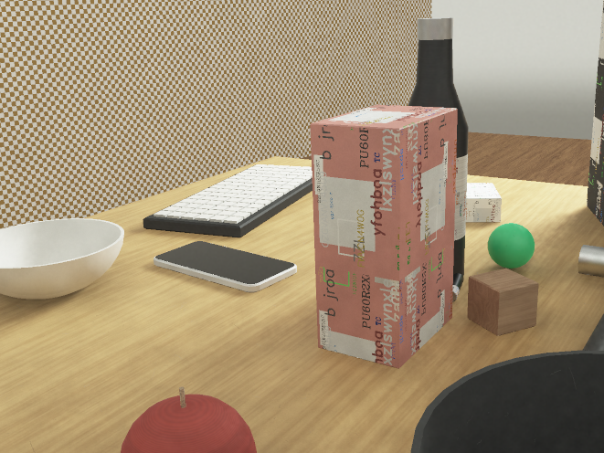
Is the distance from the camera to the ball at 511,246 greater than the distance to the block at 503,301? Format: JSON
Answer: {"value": true}
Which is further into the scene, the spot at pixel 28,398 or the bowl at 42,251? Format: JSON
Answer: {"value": "bowl at 42,251"}
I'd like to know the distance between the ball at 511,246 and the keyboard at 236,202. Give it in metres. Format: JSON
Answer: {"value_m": 0.362}
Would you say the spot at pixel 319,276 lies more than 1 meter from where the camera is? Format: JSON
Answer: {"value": false}
